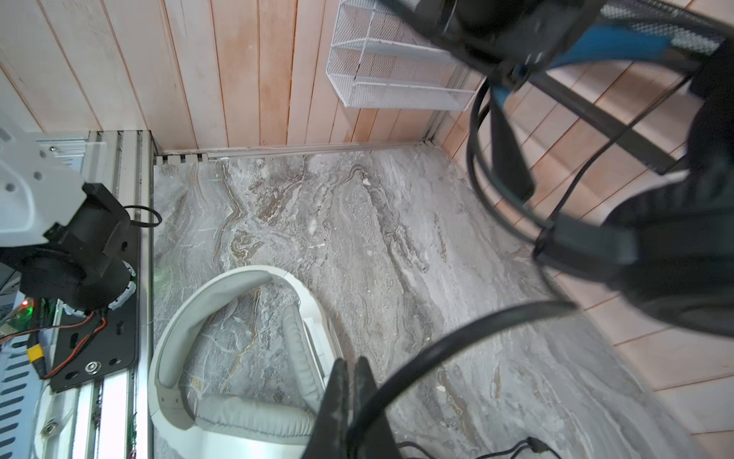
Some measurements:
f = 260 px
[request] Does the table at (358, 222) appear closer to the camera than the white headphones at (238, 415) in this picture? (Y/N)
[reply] N
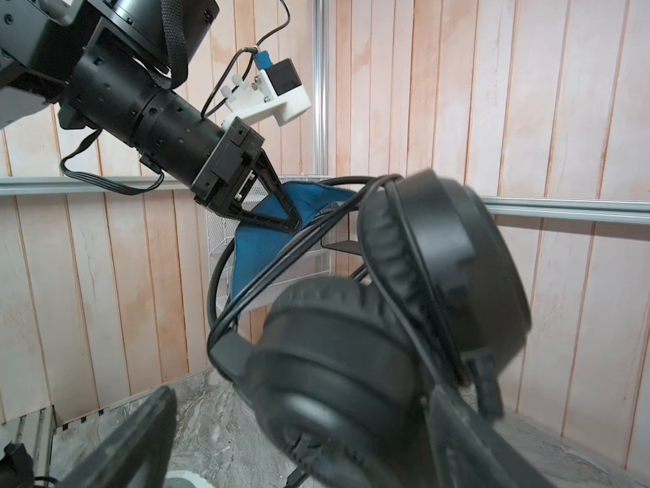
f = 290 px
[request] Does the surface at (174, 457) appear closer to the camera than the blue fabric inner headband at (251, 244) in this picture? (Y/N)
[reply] N
